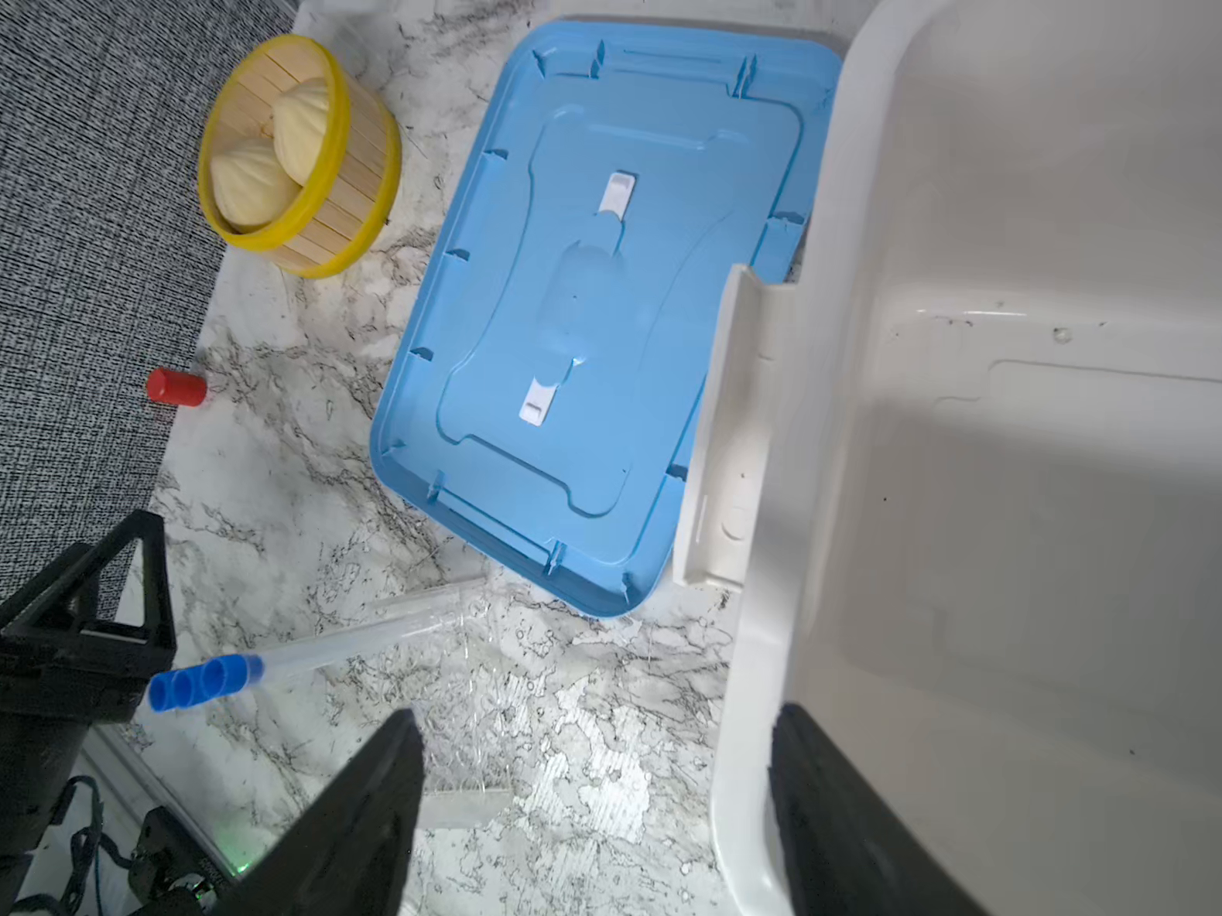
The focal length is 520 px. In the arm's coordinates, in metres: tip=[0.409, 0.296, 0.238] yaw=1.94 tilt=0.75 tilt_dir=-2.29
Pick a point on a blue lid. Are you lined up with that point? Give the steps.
Blue lid: at (534, 427)
Going straight down, the gripper lands at: (734, 608)
Gap right in the picture ≈ -0.125 m
Gap up in the picture ≈ 0.107 m
Picture right, in the arm's axes = (cos(yaw), sin(yaw)) = (cos(1.94), sin(1.94)) = (-0.361, 0.933)
Picture up, in the arm's axes = (-sin(yaw), cos(yaw)) = (-0.933, -0.361)
Move = gap right * picture right + gap up * picture up = -0.125 * (-0.361, 0.933) + 0.107 * (-0.933, -0.361) = (-0.055, -0.155) m
Target = tip + move = (0.409, 0.296) + (-0.055, -0.155) = (0.354, 0.141) m
Distance to move = sqrt((-0.055)^2 + (-0.155)^2) = 0.164 m
Lined up (within 0.02 m)? 0.164 >= 0.02, so no
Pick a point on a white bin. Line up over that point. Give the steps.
White bin: at (1024, 430)
Going straight down, the gripper lands at: (734, 608)
Gap right in the picture ≈ 0.140 m
Gap up in the picture ≈ 0.083 m
Picture right, in the arm's axes = (cos(yaw), sin(yaw)) = (cos(1.94), sin(1.94)) = (-0.361, 0.933)
Picture up, in the arm's axes = (-sin(yaw), cos(yaw)) = (-0.933, -0.361)
Move = gap right * picture right + gap up * picture up = 0.140 * (-0.361, 0.933) + 0.083 * (-0.933, -0.361) = (-0.128, 0.101) m
Target = tip + move = (0.409, 0.296) + (-0.128, 0.101) = (0.281, 0.397) m
Distance to move = sqrt((-0.128)^2 + 0.101^2) = 0.163 m
Lined up already (within 0.02 m)? 0.163 >= 0.02, so no
